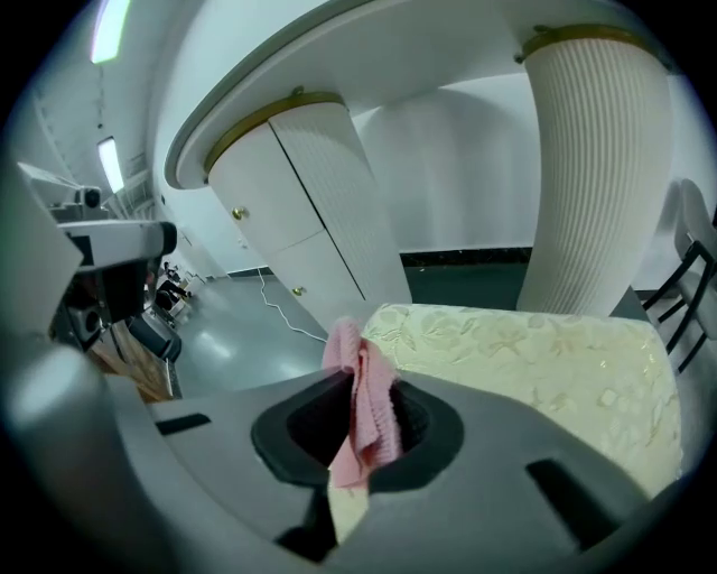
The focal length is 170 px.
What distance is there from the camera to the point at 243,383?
765 mm

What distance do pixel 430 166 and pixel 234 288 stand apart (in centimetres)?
243.0

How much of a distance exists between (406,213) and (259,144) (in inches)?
25.42

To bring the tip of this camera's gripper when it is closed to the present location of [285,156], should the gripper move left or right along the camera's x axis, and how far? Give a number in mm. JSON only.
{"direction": "left", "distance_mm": 124}

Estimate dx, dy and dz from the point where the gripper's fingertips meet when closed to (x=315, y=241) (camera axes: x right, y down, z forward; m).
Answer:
(-0.088, -0.138, 0.234)

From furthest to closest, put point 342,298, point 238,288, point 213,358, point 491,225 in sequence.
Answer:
point 238,288 → point 213,358 → point 491,225 → point 342,298

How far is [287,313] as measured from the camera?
1.036 meters

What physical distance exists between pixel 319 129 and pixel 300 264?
27.9cm

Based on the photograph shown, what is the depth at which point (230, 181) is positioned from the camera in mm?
249

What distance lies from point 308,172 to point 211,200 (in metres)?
1.757

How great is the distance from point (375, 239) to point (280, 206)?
0.235 metres

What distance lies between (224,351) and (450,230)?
1712mm

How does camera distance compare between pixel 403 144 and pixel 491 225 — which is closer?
pixel 403 144

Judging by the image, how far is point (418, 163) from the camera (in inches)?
21.84

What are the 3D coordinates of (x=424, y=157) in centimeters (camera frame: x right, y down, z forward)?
(24.0, -47.3, 53.1)

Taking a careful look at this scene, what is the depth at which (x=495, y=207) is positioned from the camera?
0.541 m

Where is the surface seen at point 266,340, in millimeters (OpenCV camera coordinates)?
(-591, 362, 943)

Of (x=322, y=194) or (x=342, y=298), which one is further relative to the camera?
(x=342, y=298)

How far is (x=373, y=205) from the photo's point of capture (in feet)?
1.307

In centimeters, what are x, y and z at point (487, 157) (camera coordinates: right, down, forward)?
(45.6, -44.7, 43.4)

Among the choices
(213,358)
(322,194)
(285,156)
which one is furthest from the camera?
(213,358)

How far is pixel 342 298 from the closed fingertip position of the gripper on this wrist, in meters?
0.339

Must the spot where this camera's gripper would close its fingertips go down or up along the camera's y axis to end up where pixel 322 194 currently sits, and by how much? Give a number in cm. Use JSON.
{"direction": "up", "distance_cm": 22.2}

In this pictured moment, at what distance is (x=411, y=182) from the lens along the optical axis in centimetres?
61.8

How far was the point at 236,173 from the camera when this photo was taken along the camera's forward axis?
0.239 meters

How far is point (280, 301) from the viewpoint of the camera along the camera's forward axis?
3.872 feet

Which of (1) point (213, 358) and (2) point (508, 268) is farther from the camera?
(1) point (213, 358)
